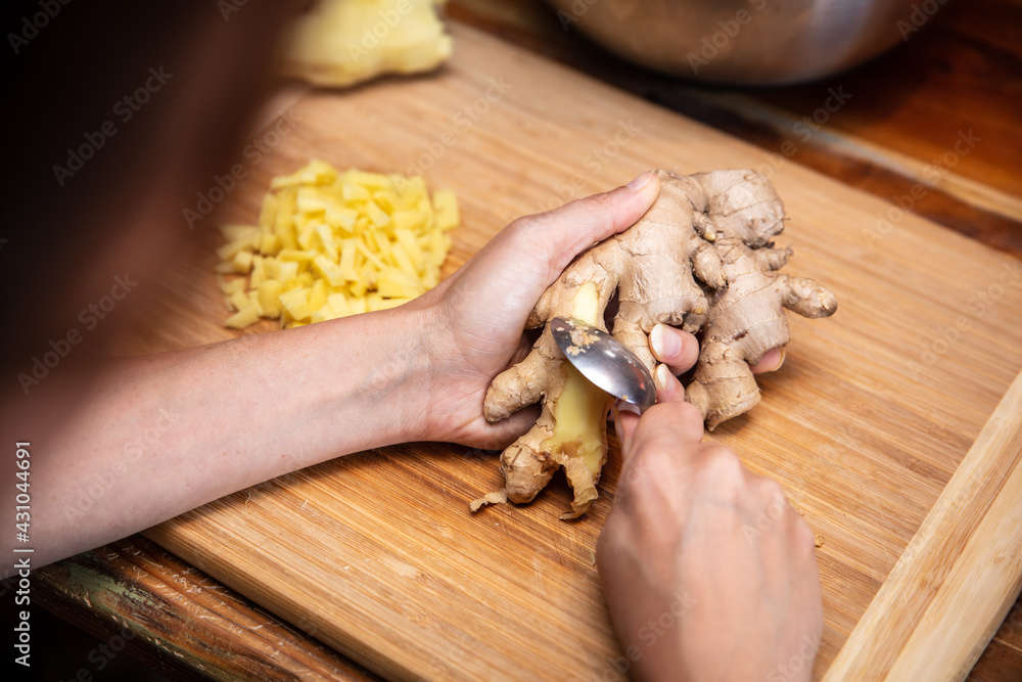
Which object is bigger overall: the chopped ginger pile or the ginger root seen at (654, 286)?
ginger root
